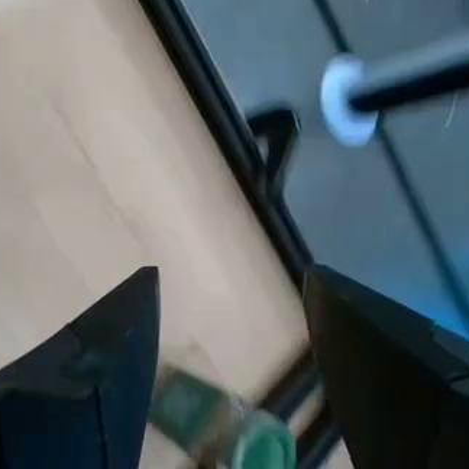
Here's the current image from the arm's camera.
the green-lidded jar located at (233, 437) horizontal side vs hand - Right
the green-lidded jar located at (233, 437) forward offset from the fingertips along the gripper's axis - 3.9 in
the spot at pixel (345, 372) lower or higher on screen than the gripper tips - Lower
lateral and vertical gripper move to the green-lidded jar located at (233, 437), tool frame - 0.6 in to the right and 6.0 in down
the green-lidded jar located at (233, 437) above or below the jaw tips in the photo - Below
